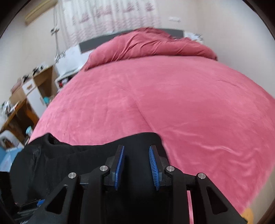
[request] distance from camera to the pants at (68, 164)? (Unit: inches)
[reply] 5.6 in
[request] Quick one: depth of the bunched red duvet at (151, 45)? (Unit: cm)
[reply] 88.3 cm
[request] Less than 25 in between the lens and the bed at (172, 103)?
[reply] Yes
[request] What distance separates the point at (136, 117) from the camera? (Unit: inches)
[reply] 10.6 in
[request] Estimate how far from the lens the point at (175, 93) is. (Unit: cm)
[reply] 33.7 cm
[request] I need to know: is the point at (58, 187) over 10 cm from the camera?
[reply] No
